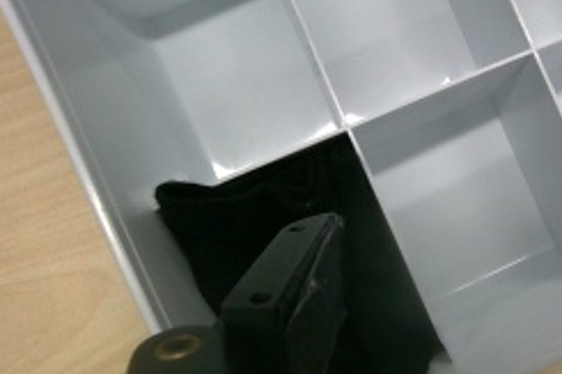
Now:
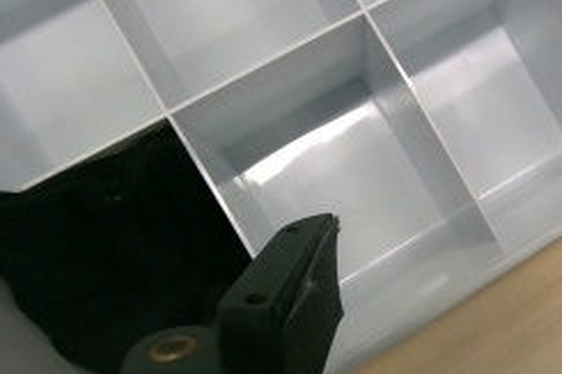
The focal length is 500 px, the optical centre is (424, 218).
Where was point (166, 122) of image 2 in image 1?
[344, 135]
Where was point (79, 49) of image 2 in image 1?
[237, 45]
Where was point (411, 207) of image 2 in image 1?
[523, 227]
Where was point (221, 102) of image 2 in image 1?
[389, 119]
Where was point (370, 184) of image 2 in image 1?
[487, 201]
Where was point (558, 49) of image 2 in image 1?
out of view
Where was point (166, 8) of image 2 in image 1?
[319, 14]
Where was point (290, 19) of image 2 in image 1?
[431, 36]
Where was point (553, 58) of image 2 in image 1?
out of view
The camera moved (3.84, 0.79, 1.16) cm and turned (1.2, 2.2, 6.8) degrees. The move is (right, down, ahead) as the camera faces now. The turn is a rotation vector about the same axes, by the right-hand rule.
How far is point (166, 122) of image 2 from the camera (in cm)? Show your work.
In image 1: (344, 135)
Lens distortion: small
Corrected for the turn = (344, 135) rotated by (-1.2, -2.2, -6.8) degrees = (316, 156)
Disparity in x = 316 − 166 = 150 px
Pixels from centre = 316 − 424 = -108 px
Depth = (focal length × move right − pixels from centre × move ahead) / disparity = (500 × 3.84 − (-108) × 1.16) / 150 = (1920 − (-125.28)) / 150 = 2045.28 / 150 = 13.6 cm
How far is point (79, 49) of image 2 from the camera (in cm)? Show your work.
In image 1: (237, 45)
Lens distortion: small
Corrected for the turn = (237, 45) rotated by (-1.2, -2.2, -6.8) degrees = (197, 79)
Disparity in x = 197 − 79 = 118 px
Pixels from centre = 197 − 424 = -227 px
Depth = (focal length × move right − pixels from centre × move ahead) / disparity = (500 × 3.84 − (-227) × 1.16) / 118 = (1920 − (-263.32)) / 118 = 2183.32 / 118 = 18.5 cm
